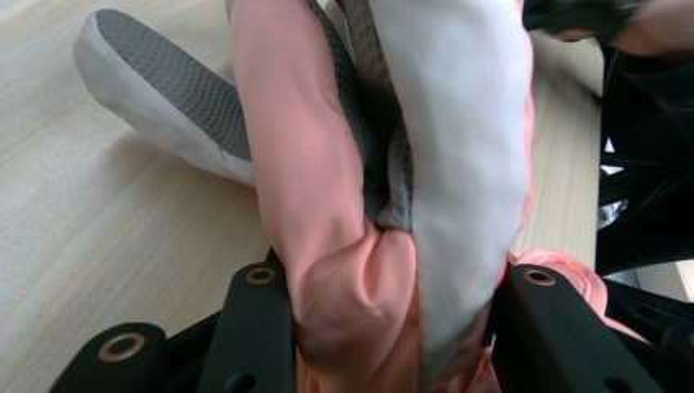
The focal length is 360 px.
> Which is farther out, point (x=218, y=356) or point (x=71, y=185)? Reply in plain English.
Point (x=71, y=185) is farther.
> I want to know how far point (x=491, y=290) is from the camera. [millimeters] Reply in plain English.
About 70 mm.
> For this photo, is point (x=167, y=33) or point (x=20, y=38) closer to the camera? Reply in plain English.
Point (x=20, y=38) is closer.
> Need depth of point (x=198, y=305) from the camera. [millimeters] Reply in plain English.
114 mm.
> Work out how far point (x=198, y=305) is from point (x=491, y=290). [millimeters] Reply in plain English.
Somewhere around 89 mm.
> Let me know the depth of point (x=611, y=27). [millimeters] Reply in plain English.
Point (x=611, y=27) sits about 185 mm away.
